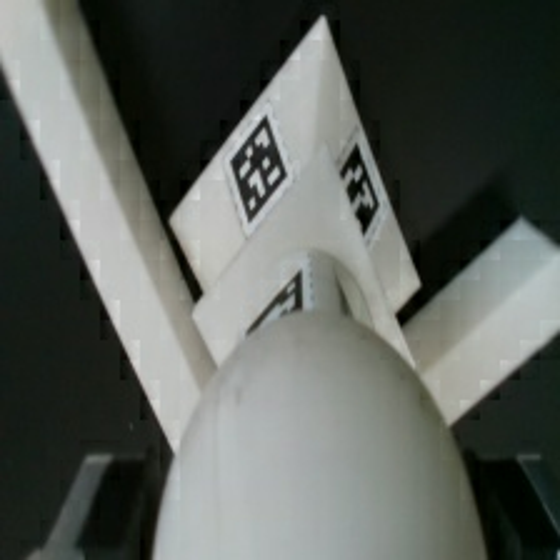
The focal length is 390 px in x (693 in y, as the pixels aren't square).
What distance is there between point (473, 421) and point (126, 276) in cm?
18.3

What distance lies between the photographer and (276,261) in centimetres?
14.1

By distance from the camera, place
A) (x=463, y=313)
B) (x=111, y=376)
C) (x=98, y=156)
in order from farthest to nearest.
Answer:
(x=111, y=376) > (x=463, y=313) > (x=98, y=156)

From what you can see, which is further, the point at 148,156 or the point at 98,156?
the point at 148,156

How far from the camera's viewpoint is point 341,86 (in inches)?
6.99

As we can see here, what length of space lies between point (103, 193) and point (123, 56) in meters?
0.040

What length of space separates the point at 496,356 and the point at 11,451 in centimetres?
24.9

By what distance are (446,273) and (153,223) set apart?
5.68 inches

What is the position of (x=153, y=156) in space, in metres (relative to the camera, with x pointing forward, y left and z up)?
(0.187, 0.061, 0.032)

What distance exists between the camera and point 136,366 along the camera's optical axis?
0.176m

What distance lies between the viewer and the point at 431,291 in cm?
20.2

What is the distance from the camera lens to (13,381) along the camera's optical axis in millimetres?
208

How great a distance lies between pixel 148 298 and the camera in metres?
0.171

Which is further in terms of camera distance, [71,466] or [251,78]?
[71,466]

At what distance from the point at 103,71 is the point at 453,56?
158 millimetres

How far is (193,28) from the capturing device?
0.176 m

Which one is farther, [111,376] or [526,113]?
[111,376]

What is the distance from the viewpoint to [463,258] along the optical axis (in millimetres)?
199

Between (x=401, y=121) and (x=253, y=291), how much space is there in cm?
9.0

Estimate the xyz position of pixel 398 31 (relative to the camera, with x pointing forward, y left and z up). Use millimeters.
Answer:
(178, -51, 62)

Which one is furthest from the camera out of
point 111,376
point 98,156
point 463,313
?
point 111,376

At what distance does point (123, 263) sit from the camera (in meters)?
0.168

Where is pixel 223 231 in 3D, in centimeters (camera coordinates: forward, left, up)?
(18.9, 2.9, 1.2)
